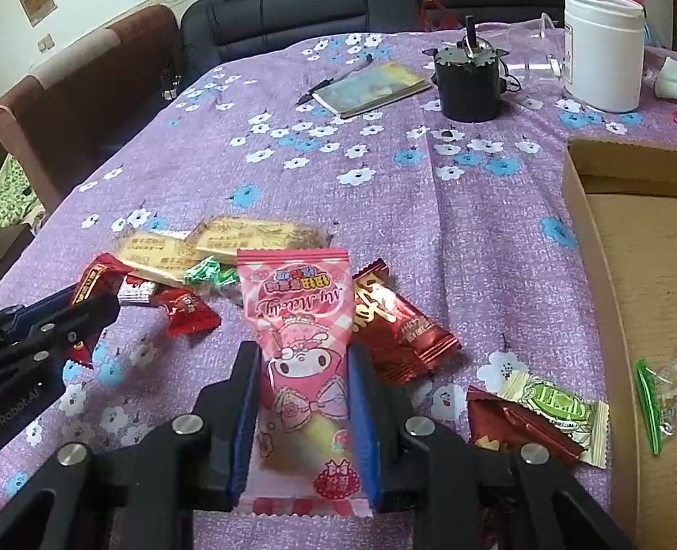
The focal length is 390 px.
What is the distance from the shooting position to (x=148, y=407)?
0.182m

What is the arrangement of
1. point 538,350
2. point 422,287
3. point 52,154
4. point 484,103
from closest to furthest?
point 538,350, point 422,287, point 484,103, point 52,154

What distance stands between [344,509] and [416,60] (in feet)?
1.491

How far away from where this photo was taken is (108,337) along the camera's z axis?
0.728 feet

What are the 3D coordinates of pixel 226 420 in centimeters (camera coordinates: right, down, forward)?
(-2.5, 3.3, 8.0)

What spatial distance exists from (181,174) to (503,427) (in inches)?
13.31

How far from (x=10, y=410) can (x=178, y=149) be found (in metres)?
0.351

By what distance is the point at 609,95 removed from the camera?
0.259m

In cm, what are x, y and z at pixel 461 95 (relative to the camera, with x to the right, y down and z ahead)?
(10.6, -14.8, 28.5)

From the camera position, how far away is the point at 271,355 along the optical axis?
11.4 cm

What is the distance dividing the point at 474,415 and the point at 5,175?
2.884m

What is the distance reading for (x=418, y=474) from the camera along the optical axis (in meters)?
0.071

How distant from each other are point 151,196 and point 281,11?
1206mm

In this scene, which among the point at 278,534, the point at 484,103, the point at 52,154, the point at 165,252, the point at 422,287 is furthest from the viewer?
the point at 52,154

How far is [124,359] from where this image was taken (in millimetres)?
208

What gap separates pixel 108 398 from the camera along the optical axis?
190mm

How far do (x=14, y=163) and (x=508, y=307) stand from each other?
284.1 centimetres

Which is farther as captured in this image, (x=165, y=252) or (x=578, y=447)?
(x=165, y=252)

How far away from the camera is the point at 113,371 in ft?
0.664

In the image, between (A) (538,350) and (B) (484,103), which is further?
(B) (484,103)

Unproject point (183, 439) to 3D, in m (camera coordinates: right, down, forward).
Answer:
(-0.031, 0.035, 0.071)

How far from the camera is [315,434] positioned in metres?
0.103

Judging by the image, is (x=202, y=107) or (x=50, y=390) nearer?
(x=50, y=390)
